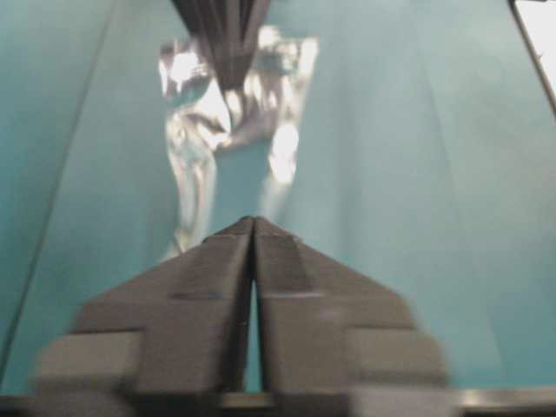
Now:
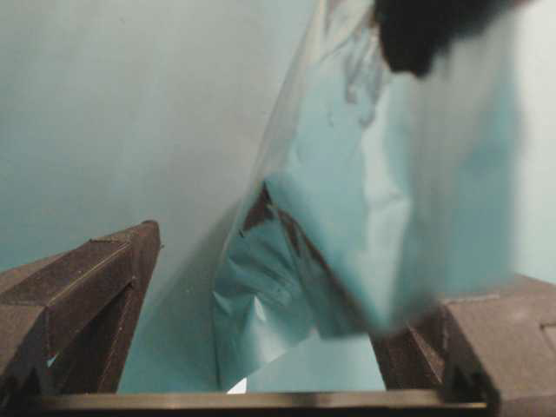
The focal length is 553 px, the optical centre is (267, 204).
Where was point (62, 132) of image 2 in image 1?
[137, 198]
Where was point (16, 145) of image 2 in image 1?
[118, 207]
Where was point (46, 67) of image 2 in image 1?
[124, 170]
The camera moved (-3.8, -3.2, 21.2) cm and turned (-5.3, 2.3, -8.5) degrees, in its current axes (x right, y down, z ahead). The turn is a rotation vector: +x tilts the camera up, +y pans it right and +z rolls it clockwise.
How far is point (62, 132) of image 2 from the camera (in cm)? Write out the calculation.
Match in image 1: (137, 198)
Lens distortion: small
Without the rotation = (137, 198) rotated by (5.3, -2.3, 8.5) degrees = (119, 125)
Shift in x = 119 - 62 = 57 px
Pixels from centre = 119 - 267 = -148 px
Depth = (focal length * move right - pixels from centre * move ahead) / shift = (553 * (-3.8) - (-148) * 21.2) / 57 = (-2101.4 - (-3137.6)) / 57 = 1036.2 / 57 = 18.2 cm
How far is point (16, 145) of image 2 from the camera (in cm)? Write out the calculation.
Match in image 1: (118, 207)
Lens distortion: small
Without the rotation = (118, 207) rotated by (5.3, -2.3, 8.5) degrees = (98, 131)
Shift in x = 98 - 16 = 82 px
Pixels from centre = 98 - 267 = -169 px
Depth = (focal length * move right - pixels from centre * move ahead) / shift = (553 * (-3.8) - (-169) * 21.2) / 82 = (-2101.4 - (-3582.8)) / 82 = 1481.4 / 82 = 18.1 cm
